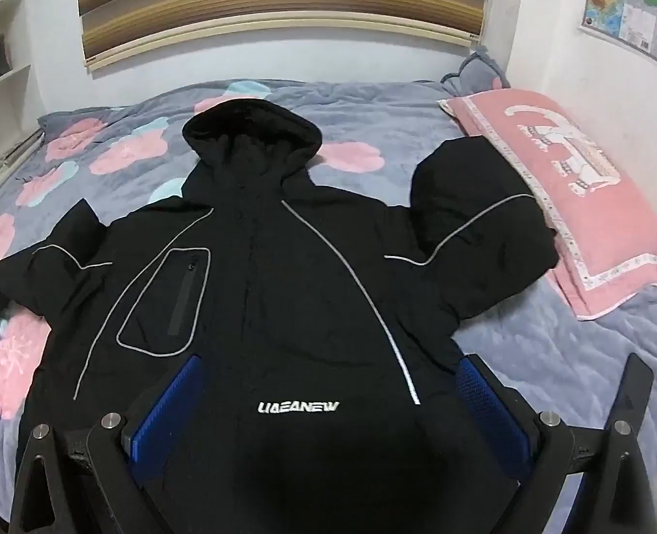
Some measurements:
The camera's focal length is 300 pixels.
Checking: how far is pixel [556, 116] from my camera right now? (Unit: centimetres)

54.4cm

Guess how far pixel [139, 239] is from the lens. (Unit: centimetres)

40.3cm

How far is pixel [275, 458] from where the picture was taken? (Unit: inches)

8.8in

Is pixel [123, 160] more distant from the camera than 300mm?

Yes

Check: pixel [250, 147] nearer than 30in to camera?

Yes

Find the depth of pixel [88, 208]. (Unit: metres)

0.387m

